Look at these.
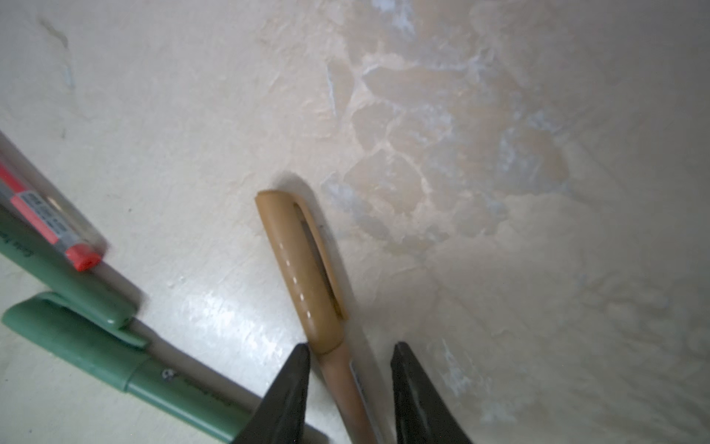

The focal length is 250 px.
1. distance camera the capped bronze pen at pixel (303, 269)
8.9 cm
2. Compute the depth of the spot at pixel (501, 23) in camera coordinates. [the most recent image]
9.3 cm
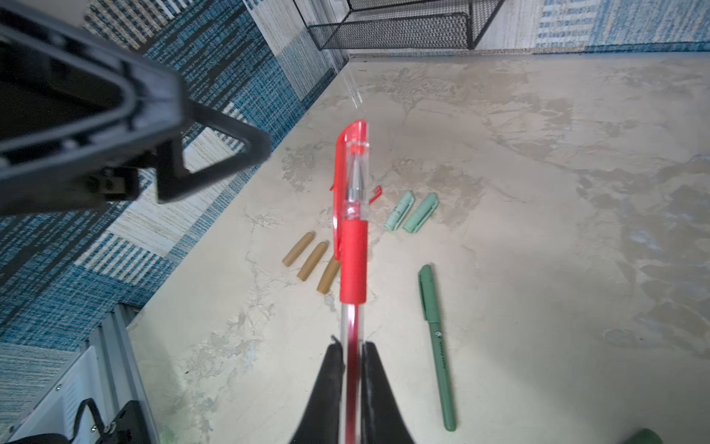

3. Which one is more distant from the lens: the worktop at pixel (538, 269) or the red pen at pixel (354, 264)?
the worktop
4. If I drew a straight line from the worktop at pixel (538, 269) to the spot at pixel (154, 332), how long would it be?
55.3 cm
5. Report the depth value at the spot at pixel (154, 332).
41.5 cm
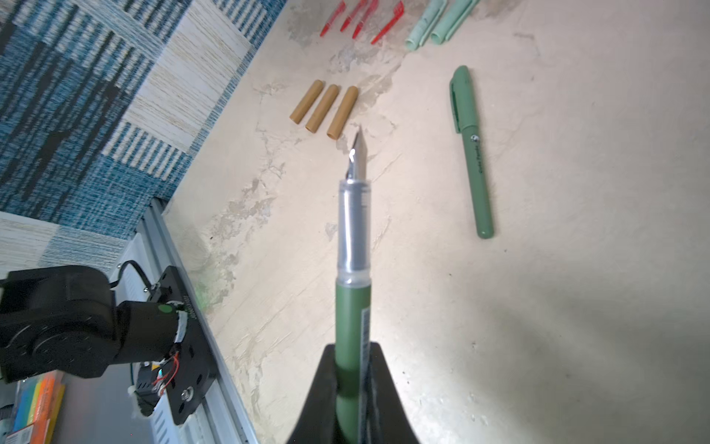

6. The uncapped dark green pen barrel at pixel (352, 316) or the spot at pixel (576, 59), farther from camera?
the spot at pixel (576, 59)
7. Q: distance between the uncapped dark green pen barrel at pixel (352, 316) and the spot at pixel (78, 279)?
31.1 cm
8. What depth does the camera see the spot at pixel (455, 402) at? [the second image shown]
22.1 cm
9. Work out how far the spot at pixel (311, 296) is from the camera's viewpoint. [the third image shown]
23.4 cm
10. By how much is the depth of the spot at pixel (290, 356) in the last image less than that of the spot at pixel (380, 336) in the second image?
4.7 cm
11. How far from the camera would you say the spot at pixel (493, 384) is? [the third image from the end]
9.6 cm
